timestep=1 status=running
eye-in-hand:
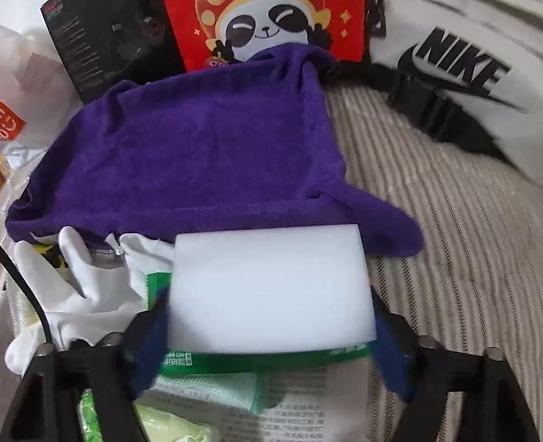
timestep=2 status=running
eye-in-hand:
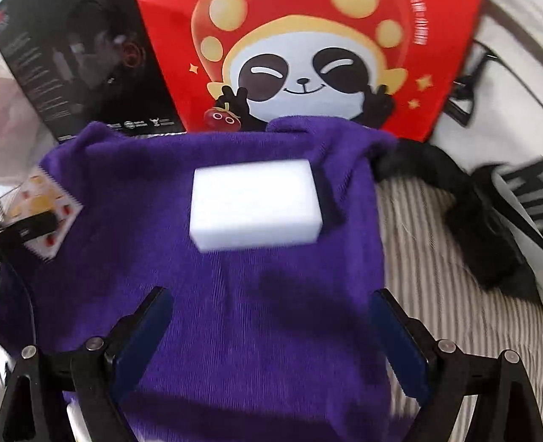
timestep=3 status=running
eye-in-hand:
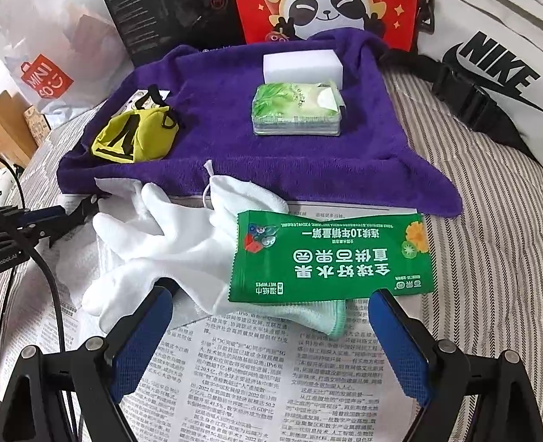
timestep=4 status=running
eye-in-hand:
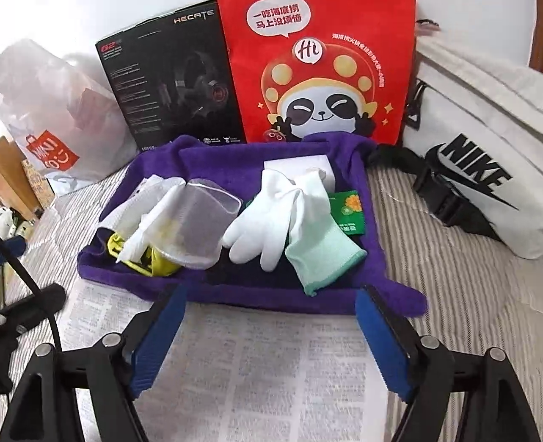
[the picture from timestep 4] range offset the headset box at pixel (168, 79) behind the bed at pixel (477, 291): 105 mm
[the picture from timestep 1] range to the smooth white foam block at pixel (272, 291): 94 mm
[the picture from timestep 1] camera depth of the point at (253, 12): 218 mm
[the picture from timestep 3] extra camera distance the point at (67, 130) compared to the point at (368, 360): 221 mm
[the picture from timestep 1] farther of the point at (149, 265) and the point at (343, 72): the point at (343, 72)
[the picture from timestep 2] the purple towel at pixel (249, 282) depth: 167 mm
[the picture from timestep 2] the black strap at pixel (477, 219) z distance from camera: 149 mm
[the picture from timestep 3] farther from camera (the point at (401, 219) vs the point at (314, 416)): the point at (401, 219)
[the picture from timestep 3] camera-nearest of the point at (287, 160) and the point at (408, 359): the point at (408, 359)
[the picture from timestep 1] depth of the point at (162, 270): 132 mm
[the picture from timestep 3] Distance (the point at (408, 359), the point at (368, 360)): 63 mm
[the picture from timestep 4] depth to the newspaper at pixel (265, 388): 188 mm
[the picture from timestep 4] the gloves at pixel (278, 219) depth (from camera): 229 mm
